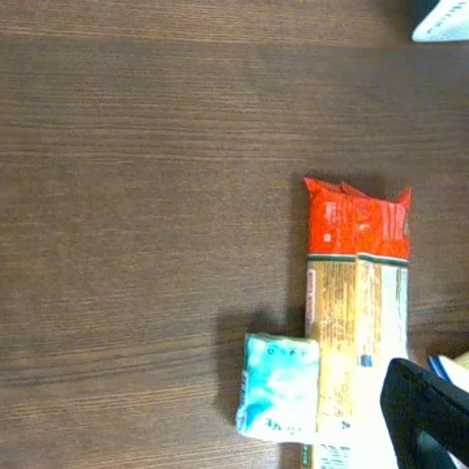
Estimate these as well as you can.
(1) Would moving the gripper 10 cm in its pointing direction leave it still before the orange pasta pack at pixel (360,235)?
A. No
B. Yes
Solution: B.
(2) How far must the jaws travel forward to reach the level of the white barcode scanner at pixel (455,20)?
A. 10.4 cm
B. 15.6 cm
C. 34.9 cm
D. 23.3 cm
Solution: C.
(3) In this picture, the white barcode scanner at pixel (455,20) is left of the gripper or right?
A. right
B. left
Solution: A.
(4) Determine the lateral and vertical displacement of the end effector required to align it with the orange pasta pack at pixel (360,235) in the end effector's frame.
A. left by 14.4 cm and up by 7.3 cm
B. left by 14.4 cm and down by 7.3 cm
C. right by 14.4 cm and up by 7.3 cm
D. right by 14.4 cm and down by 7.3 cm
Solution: D.
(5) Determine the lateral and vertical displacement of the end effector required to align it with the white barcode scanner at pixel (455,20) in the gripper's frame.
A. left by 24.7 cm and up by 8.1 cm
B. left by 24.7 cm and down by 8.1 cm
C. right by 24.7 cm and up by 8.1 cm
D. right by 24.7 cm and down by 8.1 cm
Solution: C.
